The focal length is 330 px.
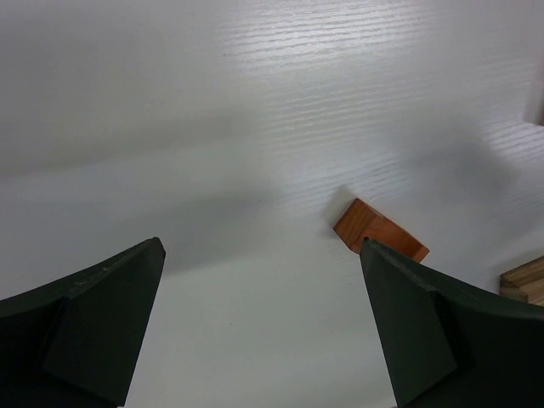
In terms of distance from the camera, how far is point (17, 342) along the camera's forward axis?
0.216ft

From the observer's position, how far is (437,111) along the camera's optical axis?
227mm

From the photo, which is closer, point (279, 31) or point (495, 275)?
point (279, 31)

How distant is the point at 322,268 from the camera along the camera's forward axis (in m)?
0.259

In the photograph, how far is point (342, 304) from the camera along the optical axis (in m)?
0.280

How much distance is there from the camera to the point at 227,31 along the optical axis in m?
0.177

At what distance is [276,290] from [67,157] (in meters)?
0.165

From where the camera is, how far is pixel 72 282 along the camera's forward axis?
9.4 centimetres

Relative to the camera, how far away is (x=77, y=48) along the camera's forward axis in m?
0.164

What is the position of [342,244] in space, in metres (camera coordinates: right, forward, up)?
(0.051, 0.254, -0.030)

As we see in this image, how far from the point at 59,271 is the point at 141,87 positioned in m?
0.127

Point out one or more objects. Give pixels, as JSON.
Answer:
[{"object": "reddish-brown wooden block", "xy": [380, 234]}]

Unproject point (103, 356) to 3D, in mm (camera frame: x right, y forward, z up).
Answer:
(-51, 97, -45)

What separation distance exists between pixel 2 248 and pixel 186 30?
165 mm

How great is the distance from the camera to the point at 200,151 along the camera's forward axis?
199 mm

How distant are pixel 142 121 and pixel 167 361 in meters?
0.186

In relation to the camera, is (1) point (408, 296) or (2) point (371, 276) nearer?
(1) point (408, 296)

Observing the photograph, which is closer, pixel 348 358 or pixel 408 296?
pixel 408 296
